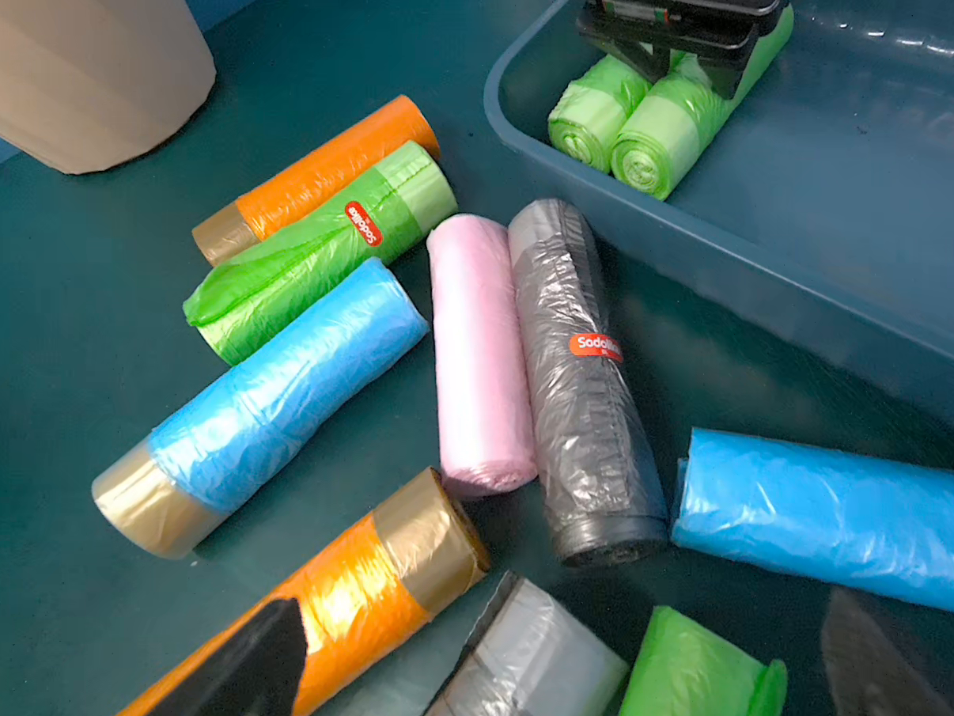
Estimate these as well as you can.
Would pushing the orange roll at <312, 181> to the right, as seen from the camera, move it toward the grey roll at <607, 517>?
=> yes
With the camera held level facing south, which way from centre lies the orange roll at <312, 181>, west or east?
=> east
Leave the leftmost of the two items and take the other. Which one gets taken, the grey roll at <607, 517> or the blue roll at <238, 431>?
=> the grey roll
Cutting the print down the middle and keeping only the right piece, would you still have most of the blue roll at <238, 431>?
=> no
If they were exactly equal in size, which would fill less of the frame: the orange roll at <312, 181> or the grey roll at <607, 517>?
=> the orange roll
